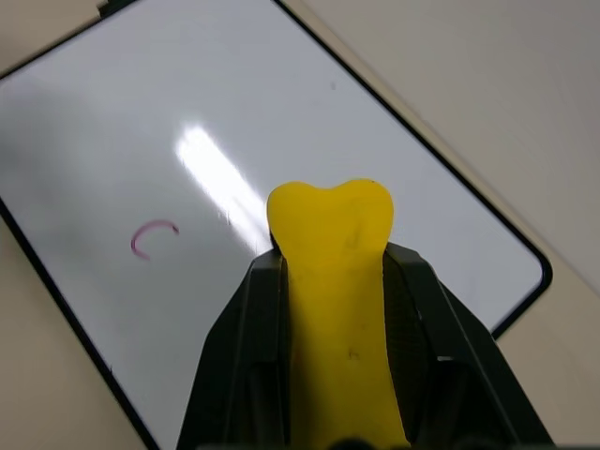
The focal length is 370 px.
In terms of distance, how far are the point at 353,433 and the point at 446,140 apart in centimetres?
18.0

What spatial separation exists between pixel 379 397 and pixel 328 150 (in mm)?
147

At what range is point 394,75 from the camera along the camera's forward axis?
22.5 cm

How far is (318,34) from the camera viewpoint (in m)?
0.229

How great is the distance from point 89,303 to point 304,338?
140mm

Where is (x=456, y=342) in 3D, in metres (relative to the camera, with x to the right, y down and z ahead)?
(0.027, 0.020, 0.063)

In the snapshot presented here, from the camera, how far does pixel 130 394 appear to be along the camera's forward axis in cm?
17.0

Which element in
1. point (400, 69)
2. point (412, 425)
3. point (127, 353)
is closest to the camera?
point (412, 425)

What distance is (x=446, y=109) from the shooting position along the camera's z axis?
0.221 metres

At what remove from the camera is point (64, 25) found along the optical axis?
221mm

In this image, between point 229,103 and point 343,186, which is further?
point 229,103

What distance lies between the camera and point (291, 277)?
0.090 metres

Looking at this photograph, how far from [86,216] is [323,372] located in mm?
162

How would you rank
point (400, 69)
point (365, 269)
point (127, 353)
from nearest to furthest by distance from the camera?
point (365, 269) → point (127, 353) → point (400, 69)

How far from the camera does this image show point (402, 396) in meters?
0.074

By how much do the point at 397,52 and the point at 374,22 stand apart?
0.026m

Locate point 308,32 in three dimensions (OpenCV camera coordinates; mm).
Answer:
(8, -120, 229)

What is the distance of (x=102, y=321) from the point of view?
17.8 centimetres

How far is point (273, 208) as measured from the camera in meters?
0.094

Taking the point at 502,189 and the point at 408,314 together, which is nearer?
the point at 408,314

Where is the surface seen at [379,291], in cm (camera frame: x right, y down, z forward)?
(2.0, 1.6, 9.0)

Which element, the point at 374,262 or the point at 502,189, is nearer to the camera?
the point at 374,262

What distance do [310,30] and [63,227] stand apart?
0.183 metres
